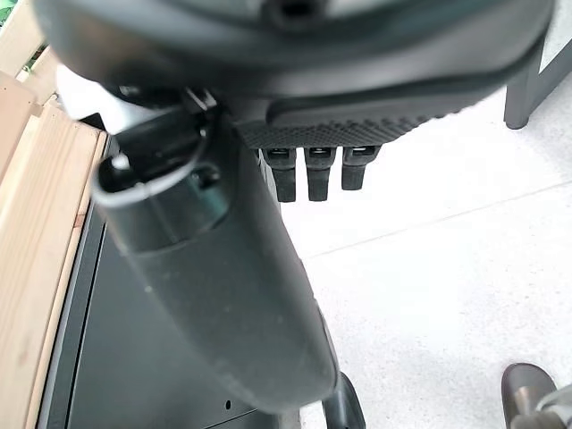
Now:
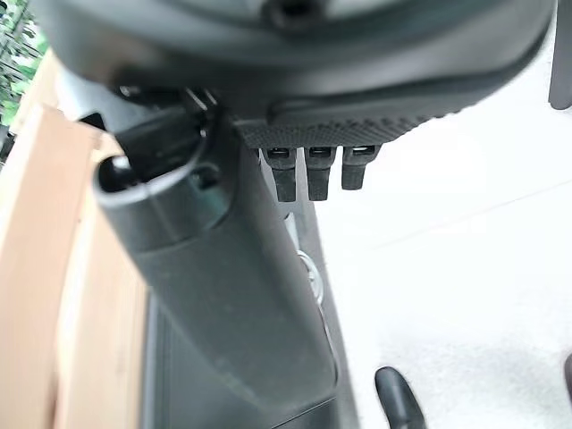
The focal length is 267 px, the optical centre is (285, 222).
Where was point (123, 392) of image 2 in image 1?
[25, 382]
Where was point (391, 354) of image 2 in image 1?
[339, 358]
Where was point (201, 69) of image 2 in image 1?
on the gripper
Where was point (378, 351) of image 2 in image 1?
hidden
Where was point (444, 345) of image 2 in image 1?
[390, 351]
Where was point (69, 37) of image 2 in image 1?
on the gripper
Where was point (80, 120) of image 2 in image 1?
on the gripper
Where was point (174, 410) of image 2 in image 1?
[83, 406]
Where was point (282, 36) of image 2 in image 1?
on the gripper
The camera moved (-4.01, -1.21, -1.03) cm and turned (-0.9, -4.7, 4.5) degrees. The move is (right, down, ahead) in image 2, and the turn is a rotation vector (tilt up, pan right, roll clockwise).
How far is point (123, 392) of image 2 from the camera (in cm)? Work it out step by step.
Match in image 1: (25, 382)
Lens distortion: too large to triangulate
Depth by eye ≈ 26.2 cm
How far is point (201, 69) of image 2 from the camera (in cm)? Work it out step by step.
Match in image 1: it moves with the camera, so can't triangulate
Depth by eye ≈ 4.7 cm
